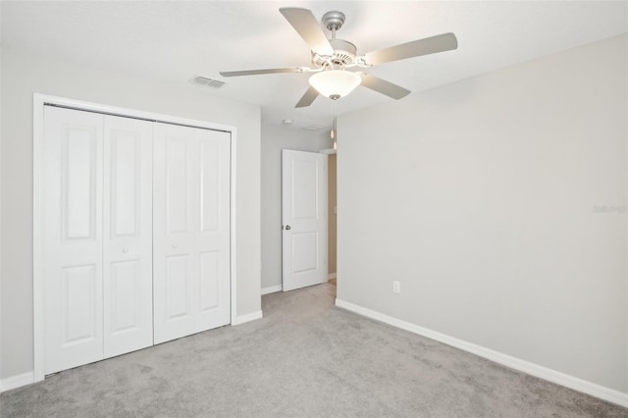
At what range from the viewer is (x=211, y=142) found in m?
3.23

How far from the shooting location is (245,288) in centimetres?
349

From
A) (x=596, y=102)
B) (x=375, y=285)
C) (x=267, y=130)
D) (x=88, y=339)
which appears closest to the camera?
(x=596, y=102)

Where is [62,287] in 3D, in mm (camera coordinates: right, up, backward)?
(-1932, -606, -2473)

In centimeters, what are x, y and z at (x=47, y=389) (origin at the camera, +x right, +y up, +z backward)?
(-185, -125, -224)

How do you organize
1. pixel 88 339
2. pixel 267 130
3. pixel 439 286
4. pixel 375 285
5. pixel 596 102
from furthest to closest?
pixel 267 130 → pixel 375 285 → pixel 439 286 → pixel 88 339 → pixel 596 102

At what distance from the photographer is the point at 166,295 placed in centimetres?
299

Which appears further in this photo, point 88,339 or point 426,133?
point 426,133

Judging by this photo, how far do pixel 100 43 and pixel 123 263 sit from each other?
1.69 metres

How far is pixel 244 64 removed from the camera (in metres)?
2.47

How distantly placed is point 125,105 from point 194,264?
1542mm

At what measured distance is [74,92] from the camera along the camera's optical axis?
2.49 m

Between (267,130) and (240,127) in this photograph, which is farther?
(267,130)

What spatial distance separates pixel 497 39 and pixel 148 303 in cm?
341

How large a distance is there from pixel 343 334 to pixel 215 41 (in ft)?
8.94

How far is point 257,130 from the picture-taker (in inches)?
140

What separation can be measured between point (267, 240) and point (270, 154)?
122cm

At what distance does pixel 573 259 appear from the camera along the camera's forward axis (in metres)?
2.27

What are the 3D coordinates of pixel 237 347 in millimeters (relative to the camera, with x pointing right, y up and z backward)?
(-676, -1234, -2863)

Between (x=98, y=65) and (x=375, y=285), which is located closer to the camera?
(x=98, y=65)

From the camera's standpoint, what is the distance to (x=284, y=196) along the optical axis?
4609 millimetres

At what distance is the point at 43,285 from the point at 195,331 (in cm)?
130

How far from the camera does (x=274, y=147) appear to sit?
457 cm
